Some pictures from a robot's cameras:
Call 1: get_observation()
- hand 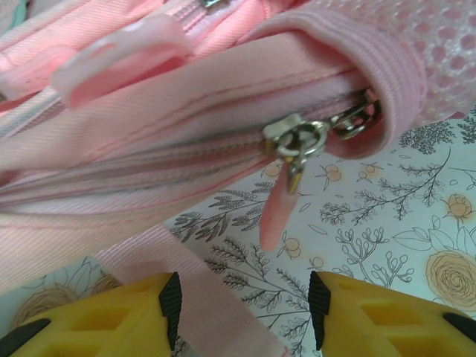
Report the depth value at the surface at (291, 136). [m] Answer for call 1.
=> 0.074 meters.
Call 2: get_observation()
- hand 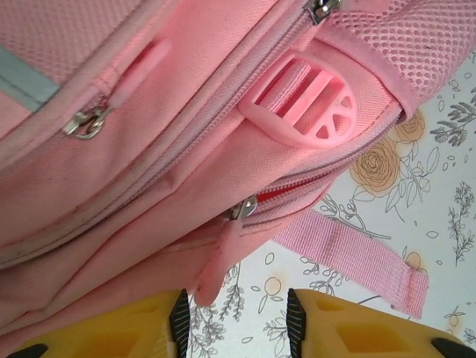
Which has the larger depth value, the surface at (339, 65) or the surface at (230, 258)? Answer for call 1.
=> The surface at (230, 258).
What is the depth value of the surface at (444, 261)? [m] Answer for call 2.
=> 0.214 meters.
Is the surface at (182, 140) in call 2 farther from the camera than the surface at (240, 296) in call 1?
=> No.
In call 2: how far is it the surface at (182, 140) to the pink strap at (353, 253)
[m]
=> 0.126 meters.
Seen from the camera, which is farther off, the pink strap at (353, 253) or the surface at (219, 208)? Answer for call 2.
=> The pink strap at (353, 253).
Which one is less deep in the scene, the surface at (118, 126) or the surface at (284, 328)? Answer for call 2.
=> The surface at (118, 126).
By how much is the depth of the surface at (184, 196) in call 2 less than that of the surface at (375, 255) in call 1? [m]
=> 0.074 meters.
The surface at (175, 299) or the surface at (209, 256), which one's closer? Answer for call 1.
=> The surface at (175, 299).
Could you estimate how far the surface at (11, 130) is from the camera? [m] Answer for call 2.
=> 0.085 meters.
